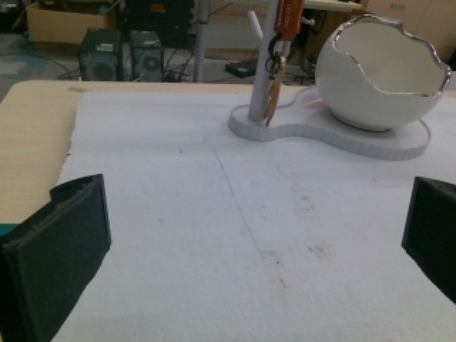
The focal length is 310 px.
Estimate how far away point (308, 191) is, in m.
0.269
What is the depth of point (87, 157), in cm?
26.8
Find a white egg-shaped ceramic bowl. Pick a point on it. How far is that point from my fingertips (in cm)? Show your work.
Where the fingertips would meet: pixel (251, 191), depth ≈ 11.4 cm
White egg-shaped ceramic bowl: pixel (384, 74), depth ≈ 38.5 cm
Forward = object depth - fingertip depth = 38.5 - 11.4 = 27.1 cm
Right of the fingertips ≈ 18.9 cm
Down from the fingertips ≈ -12.8 cm
Total distance = √(forward² + right² + down²) = √(27.1² + 18.9² + (-12.8)²) = 35.4 cm
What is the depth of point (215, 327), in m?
0.165
